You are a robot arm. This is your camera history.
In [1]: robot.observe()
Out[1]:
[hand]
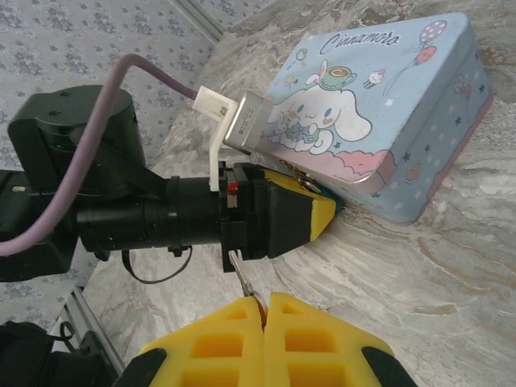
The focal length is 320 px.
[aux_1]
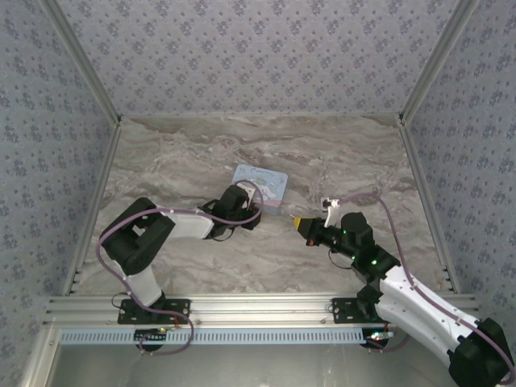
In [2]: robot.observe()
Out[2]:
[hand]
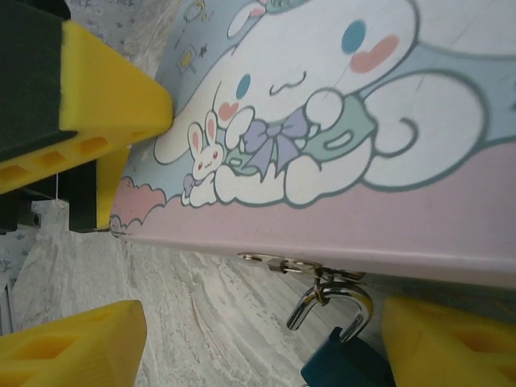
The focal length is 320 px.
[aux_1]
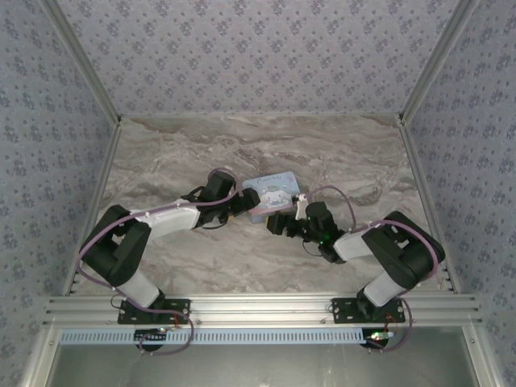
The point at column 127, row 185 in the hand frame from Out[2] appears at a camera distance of 125 mm.
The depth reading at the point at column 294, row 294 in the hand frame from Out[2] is 144 mm.
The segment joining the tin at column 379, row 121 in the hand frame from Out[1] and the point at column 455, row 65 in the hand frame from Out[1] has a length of 57 mm.
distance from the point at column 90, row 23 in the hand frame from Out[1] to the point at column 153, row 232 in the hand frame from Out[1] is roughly 669 mm
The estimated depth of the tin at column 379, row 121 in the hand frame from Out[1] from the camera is 200 mm.
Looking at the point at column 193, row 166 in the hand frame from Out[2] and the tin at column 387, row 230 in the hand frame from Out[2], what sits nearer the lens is the tin at column 387, row 230 in the hand frame from Out[2].
